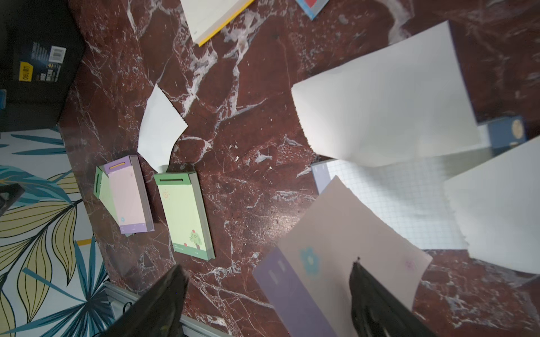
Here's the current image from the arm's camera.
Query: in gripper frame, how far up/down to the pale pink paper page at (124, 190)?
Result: Go 12.8 centimetres down.
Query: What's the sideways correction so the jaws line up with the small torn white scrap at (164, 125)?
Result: Should be 17.3 centimetres left.
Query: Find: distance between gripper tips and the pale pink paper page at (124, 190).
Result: About 41.2 centimetres.
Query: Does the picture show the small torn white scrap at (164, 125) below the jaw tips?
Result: No.
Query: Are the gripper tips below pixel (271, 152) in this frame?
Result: Yes.
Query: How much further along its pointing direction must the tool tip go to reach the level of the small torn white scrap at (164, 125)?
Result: 24.9 centimetres ahead.
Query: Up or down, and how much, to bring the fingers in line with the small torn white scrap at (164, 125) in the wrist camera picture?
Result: Estimate: 0.2 centimetres up.
